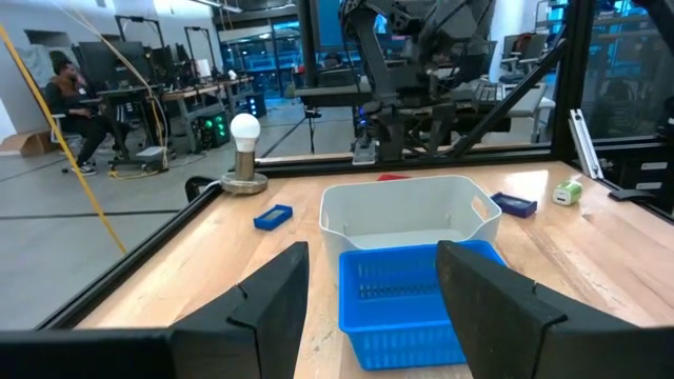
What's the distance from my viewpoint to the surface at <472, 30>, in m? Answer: Approx. 0.49 m.
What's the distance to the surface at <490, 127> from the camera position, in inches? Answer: Approx. 28 in.
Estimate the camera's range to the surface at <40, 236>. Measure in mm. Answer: Approx. 2640 mm.
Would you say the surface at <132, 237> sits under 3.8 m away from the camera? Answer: Yes.
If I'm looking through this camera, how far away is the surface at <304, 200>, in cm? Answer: Approx. 65 cm.
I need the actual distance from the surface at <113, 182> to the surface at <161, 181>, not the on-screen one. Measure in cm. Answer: Approx. 62 cm.
